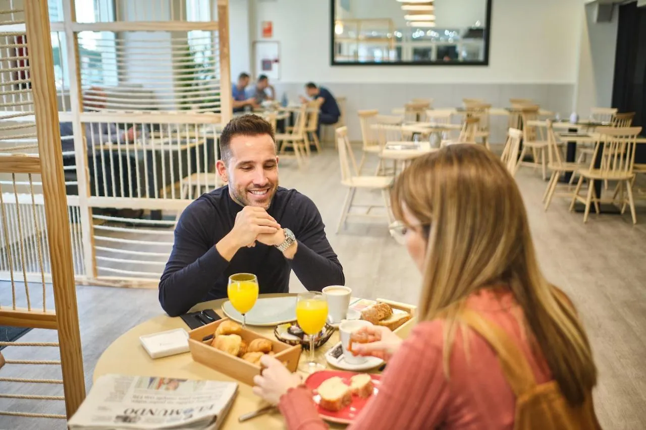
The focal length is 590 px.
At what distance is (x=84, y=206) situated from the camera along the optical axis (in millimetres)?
3912

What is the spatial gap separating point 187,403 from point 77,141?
3.04 m

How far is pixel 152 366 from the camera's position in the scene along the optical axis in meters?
1.42

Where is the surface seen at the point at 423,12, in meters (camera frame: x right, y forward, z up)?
(1.90, 11.22, 3.83)

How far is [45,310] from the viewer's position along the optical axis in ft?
5.90

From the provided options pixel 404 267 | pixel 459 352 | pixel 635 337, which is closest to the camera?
pixel 459 352

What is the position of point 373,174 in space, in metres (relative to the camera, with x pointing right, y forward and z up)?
(0.73, 8.49, 0.58)

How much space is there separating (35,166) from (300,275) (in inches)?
33.4

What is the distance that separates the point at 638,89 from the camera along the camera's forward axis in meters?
9.33

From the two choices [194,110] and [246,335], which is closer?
[246,335]

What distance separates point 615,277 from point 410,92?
7.65 meters

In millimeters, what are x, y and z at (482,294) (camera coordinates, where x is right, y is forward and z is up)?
(272, 1011, -135)

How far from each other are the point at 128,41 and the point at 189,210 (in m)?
2.02

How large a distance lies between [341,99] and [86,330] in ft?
29.3

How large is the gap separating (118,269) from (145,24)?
1853mm

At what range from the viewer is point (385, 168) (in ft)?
28.9

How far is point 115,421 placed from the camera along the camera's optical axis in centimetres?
112

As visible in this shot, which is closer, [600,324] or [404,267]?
[600,324]

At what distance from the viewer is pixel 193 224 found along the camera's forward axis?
1.97 m

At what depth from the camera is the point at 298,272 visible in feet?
6.27

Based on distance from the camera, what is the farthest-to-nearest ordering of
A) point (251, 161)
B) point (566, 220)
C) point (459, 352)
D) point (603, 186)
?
point (603, 186) > point (566, 220) > point (251, 161) > point (459, 352)

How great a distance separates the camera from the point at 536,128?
10.8 metres

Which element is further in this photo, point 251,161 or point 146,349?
point 251,161
